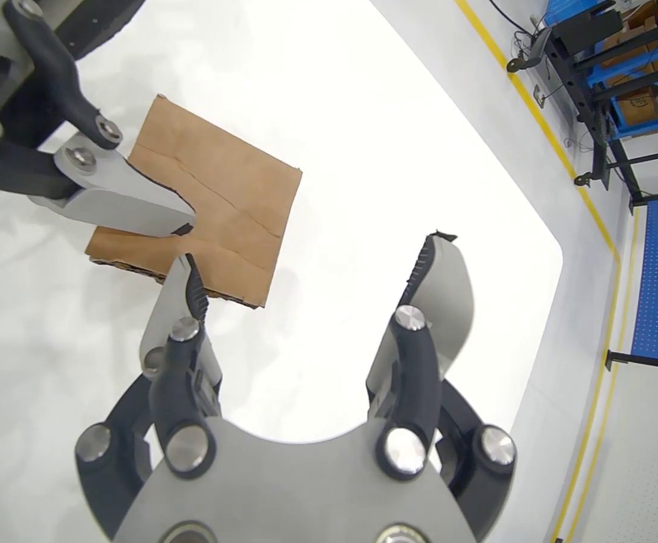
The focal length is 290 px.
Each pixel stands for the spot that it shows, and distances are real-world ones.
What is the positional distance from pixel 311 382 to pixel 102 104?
0.269 m

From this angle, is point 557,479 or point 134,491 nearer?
point 134,491

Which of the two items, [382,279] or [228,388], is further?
[382,279]

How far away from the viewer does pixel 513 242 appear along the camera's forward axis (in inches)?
16.69

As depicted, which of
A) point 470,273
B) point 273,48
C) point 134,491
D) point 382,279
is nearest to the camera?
point 134,491

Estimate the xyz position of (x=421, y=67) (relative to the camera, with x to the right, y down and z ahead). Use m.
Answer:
(0.104, -0.230, 0.314)

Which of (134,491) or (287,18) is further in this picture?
(287,18)

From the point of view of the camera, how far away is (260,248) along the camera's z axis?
14.8 cm

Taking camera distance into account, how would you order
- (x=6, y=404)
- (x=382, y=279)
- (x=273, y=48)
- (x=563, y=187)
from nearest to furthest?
(x=6, y=404) < (x=273, y=48) < (x=382, y=279) < (x=563, y=187)

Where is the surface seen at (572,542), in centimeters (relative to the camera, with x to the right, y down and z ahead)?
(163.9, 181.7, 189.3)

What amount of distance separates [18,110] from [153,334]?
0.074 metres

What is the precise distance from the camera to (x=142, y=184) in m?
0.090

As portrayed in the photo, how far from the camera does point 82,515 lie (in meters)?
0.179

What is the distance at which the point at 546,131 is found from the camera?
1.791m

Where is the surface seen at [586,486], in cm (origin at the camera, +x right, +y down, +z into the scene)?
(179.1, 149.2, 200.3)

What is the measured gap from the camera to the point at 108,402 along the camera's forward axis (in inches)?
7.27

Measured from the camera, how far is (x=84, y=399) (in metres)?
0.177

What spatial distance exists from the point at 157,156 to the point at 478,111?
1693 millimetres

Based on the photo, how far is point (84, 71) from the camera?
16.2cm

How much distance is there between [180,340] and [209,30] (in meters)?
0.244

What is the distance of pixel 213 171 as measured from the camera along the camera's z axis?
13.4 cm

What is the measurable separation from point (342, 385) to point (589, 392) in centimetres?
279.2

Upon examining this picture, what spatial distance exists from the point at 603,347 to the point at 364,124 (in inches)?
119.31
